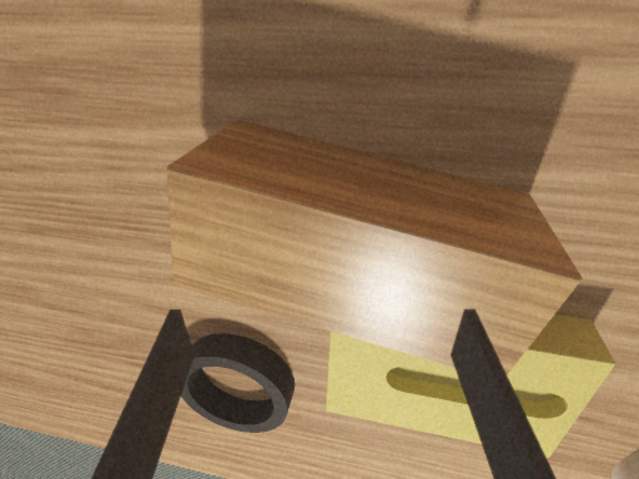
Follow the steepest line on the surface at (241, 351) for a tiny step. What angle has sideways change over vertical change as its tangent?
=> 0 degrees
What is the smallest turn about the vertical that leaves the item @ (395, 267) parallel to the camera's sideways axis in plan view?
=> 11 degrees
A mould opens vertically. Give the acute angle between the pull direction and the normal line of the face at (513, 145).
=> 0 degrees
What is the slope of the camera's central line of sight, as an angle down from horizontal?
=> 55 degrees
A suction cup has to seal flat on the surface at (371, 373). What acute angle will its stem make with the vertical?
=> 0 degrees
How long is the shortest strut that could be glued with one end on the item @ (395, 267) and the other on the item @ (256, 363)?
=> 11.2 cm
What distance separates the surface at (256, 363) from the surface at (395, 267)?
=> 18.0 cm
